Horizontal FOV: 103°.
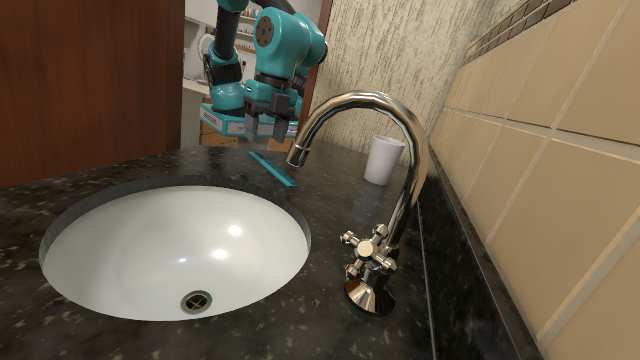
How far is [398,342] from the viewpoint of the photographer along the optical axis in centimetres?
22.3

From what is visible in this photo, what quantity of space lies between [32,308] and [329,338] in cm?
21.7

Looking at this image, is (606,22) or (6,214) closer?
(606,22)

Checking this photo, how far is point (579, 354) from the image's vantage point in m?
0.112

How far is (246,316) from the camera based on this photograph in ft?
0.697

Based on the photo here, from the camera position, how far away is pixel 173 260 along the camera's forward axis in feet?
1.329

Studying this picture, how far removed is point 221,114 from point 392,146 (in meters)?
0.844

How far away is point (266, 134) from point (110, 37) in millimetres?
628

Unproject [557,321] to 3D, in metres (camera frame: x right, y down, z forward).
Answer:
(0.121, 0.072, 0.130)

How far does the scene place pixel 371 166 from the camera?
0.581 meters

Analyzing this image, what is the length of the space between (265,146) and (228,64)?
428 millimetres

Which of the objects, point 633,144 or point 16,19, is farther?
point 16,19

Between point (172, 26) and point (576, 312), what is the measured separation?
1301 mm

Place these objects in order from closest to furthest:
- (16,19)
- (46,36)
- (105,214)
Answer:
1. (105,214)
2. (16,19)
3. (46,36)

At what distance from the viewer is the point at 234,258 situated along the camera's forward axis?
0.437 metres

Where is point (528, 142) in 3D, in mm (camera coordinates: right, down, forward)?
(175, -31, 214)

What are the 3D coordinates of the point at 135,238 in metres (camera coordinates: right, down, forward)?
(-0.272, 0.086, 0.377)

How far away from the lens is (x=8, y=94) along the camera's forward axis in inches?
24.15

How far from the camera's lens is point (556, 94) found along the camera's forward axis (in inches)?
7.79

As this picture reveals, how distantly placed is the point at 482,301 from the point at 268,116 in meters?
1.279

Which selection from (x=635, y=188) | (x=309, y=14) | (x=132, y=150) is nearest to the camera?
(x=635, y=188)

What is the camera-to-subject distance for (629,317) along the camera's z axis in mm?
98
